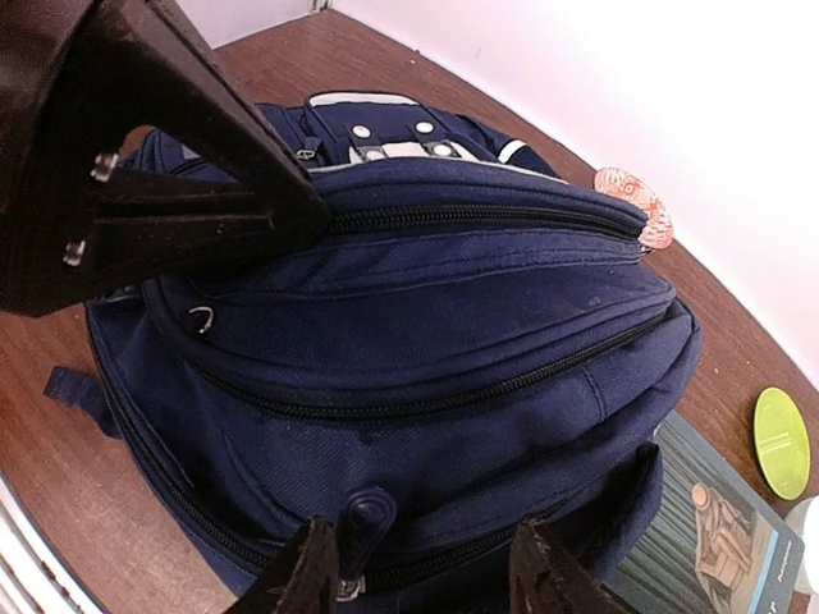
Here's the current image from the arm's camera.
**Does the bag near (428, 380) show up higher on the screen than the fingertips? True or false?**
True.

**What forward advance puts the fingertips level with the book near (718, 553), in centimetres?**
I'd say 9.5 cm.

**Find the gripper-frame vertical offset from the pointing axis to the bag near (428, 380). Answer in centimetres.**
It's 2.4 cm up in the gripper's frame.

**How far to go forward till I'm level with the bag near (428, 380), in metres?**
Around 0.031 m forward.

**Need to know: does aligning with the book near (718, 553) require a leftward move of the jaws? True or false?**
false

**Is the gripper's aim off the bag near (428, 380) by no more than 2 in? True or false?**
true

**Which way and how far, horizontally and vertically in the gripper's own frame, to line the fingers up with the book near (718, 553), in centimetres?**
It's 25.5 cm right and 21.2 cm down.

